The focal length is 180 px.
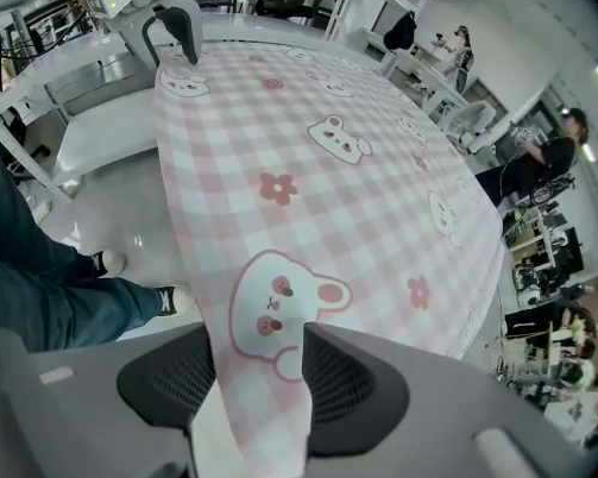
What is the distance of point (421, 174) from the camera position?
25.5cm

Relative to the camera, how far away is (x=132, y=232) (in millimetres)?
615

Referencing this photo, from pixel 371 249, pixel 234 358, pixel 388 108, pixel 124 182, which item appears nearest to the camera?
pixel 234 358

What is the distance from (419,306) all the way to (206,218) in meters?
0.20

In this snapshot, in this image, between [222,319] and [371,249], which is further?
[371,249]

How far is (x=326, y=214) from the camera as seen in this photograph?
0.16 m

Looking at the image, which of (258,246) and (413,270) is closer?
(258,246)

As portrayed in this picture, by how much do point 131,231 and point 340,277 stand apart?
0.93m

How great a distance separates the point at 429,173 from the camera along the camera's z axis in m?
0.27

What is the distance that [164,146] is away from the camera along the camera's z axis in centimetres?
12.5

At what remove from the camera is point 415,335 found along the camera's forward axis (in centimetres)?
14.8

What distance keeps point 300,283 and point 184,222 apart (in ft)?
0.30

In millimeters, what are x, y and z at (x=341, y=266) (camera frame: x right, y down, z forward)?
(35, 22, 145)

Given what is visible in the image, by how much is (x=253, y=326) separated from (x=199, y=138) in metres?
0.17

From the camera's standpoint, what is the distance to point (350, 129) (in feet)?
0.76

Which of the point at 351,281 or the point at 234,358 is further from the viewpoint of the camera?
the point at 351,281

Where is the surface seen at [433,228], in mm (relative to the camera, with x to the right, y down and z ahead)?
(174, -12, 213)

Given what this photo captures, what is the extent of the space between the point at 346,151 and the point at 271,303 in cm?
19.0

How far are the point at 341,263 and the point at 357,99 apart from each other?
32.5cm

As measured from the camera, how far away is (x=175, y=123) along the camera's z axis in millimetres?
138

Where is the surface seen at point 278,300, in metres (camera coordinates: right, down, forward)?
(-0.012, 0.040, 0.113)

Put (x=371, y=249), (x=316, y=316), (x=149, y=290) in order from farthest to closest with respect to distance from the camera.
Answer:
1. (x=149, y=290)
2. (x=371, y=249)
3. (x=316, y=316)

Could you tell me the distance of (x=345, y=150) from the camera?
0.674 feet
